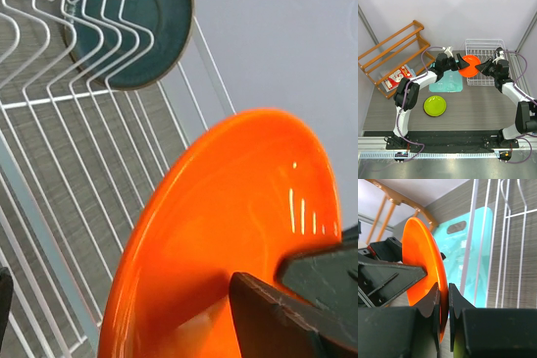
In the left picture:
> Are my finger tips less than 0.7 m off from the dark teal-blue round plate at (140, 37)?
Yep.
